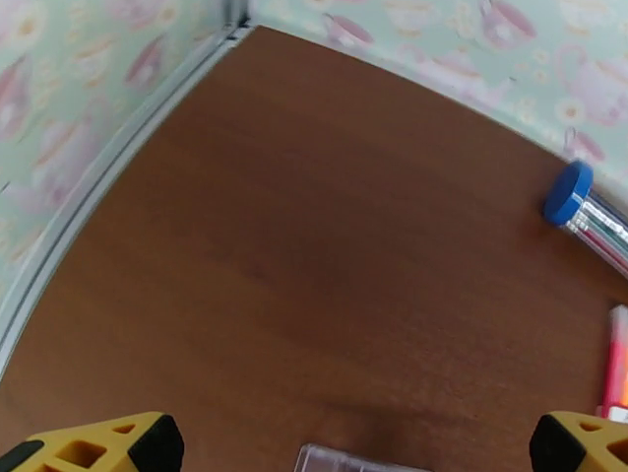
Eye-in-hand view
How much further along its pointing direction must the tool tip go to reach the level of the pen box near <617, 243>? Tell me briefly.
Answer:
9 inches forward.
